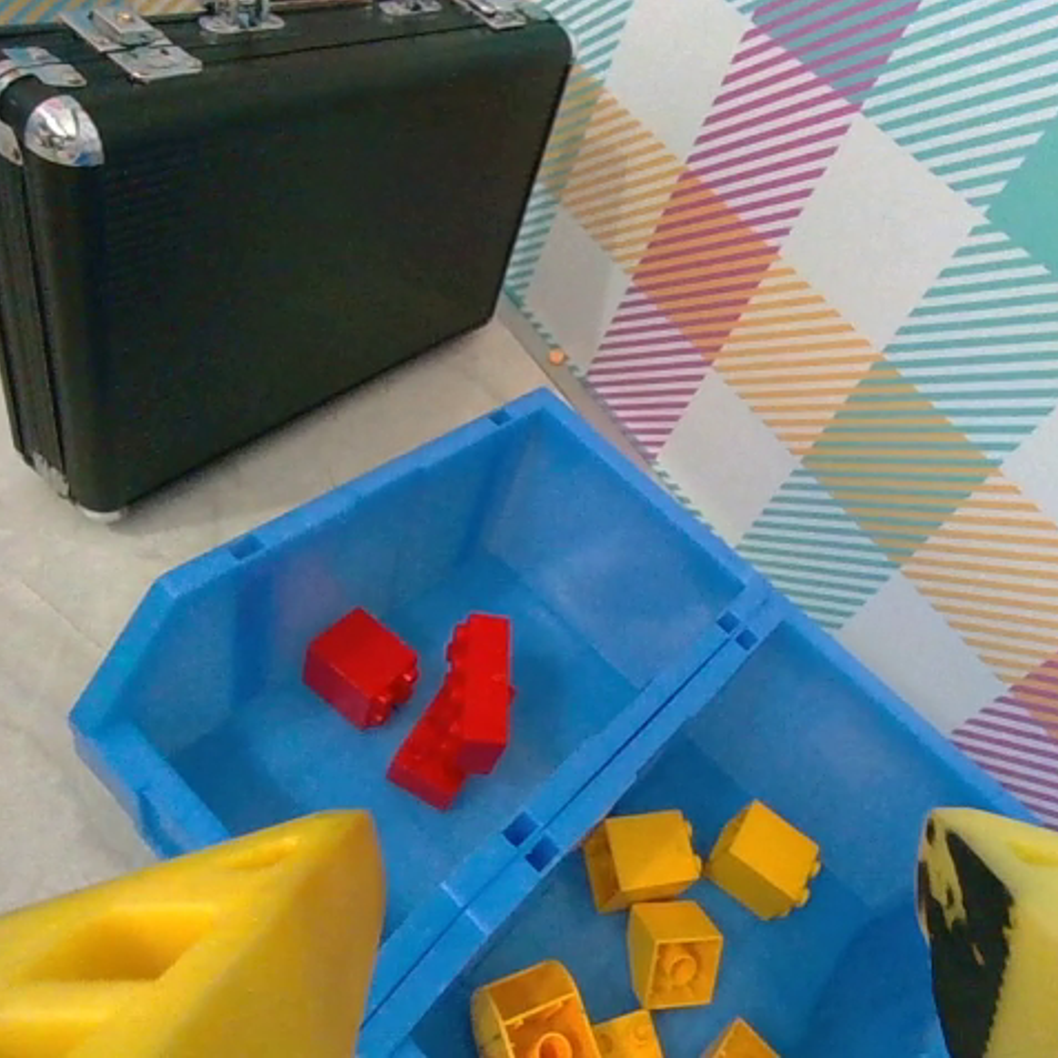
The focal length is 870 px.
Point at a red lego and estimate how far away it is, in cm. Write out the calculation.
Pixel: (360, 664)
Opposite edges: (322, 635), (401, 703)
Apparent span = √((401 - 322)² + (703 - 635)²) = 104 px
True span ≈ 4.8 cm
Depth = focal length · true span / apparent span = 870 · 4.8 / 104 = 40.2 cm
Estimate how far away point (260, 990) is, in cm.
6.6
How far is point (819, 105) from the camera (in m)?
0.457
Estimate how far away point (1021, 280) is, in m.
0.409
